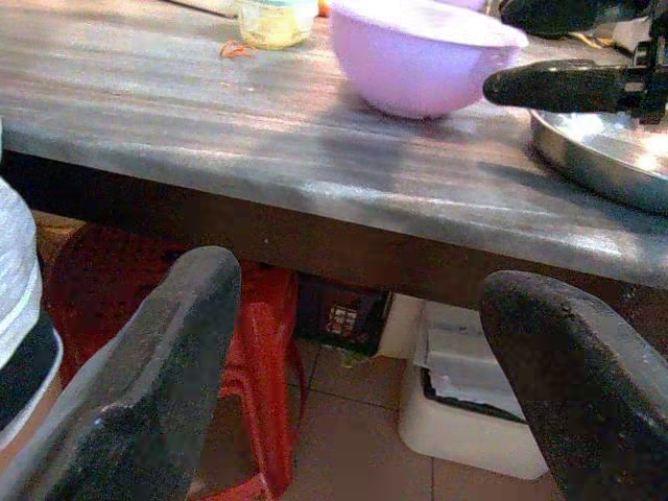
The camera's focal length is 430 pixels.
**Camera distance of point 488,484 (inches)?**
I'd say 33.4 in.

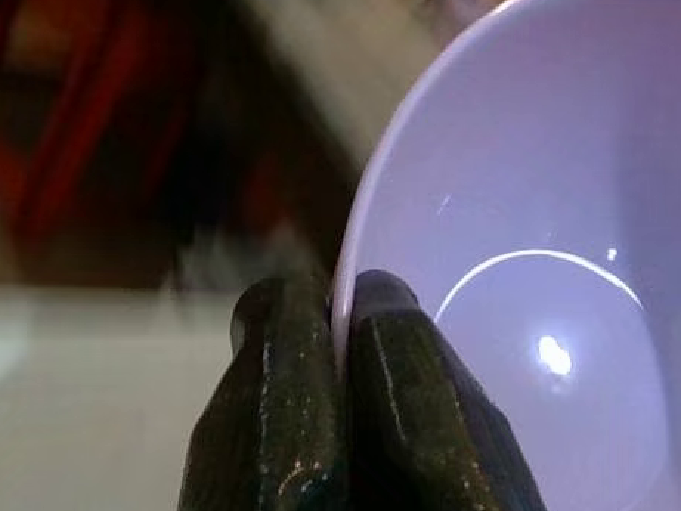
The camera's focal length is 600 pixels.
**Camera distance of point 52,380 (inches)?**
I'd say 6.0 in.

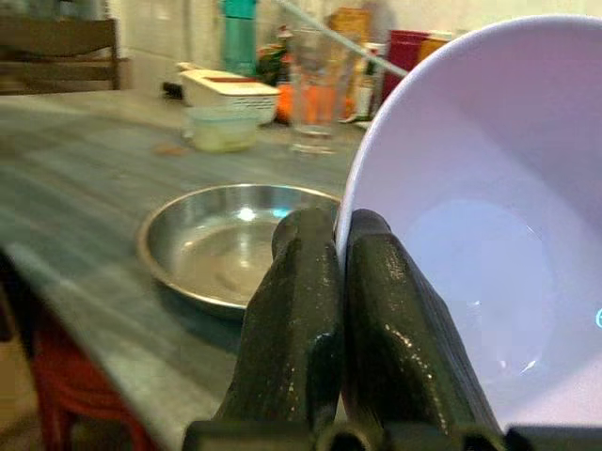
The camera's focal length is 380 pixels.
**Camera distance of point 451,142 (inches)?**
I'd say 4.5 in.

